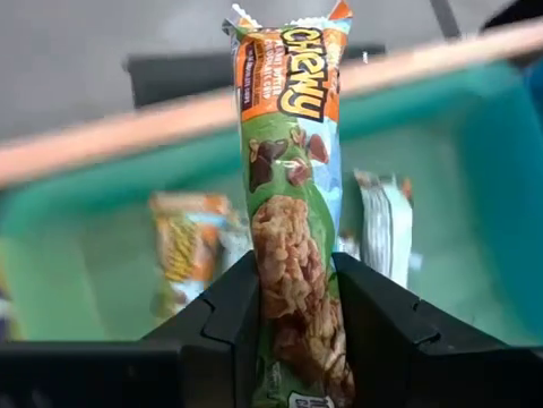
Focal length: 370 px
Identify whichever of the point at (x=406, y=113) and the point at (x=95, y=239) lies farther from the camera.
point at (x=406, y=113)
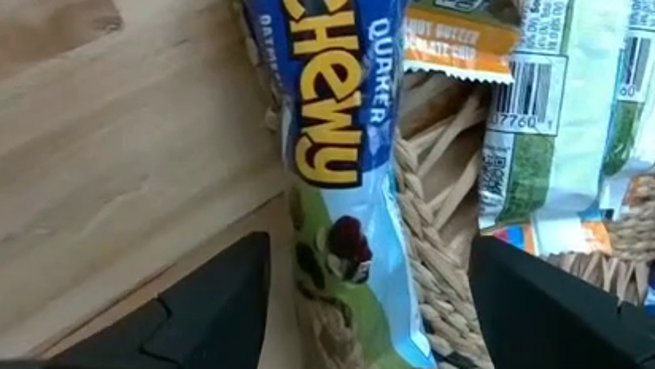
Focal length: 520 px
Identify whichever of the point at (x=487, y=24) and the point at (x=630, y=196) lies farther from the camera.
point at (x=630, y=196)
